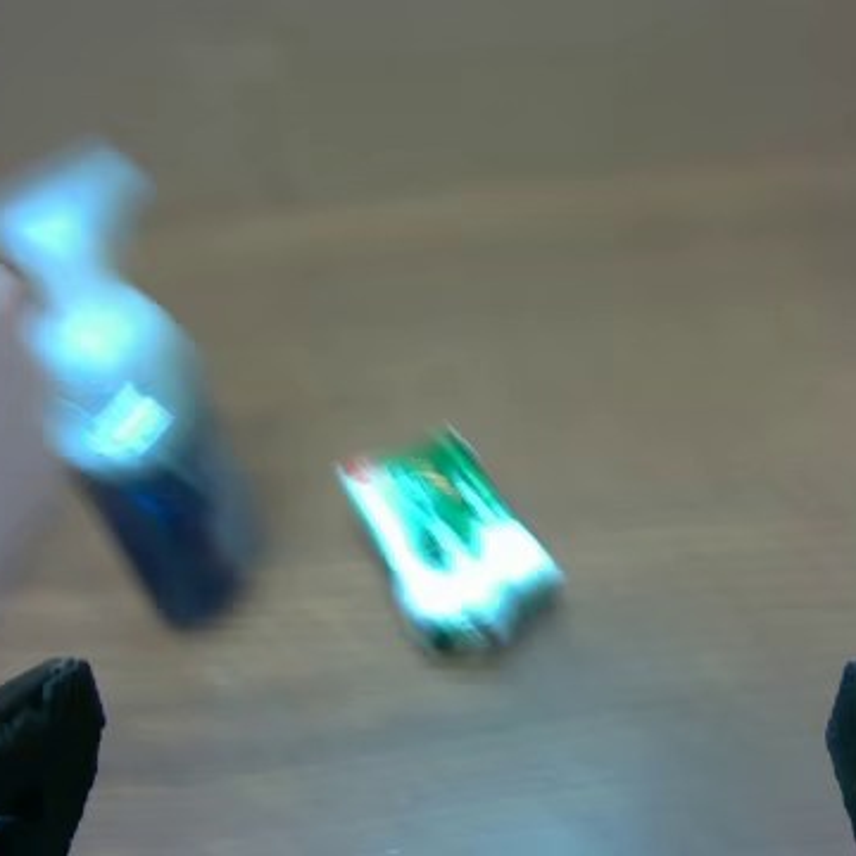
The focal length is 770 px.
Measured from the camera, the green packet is 0.279 metres away.
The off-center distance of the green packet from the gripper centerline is 0.006 metres to the right.
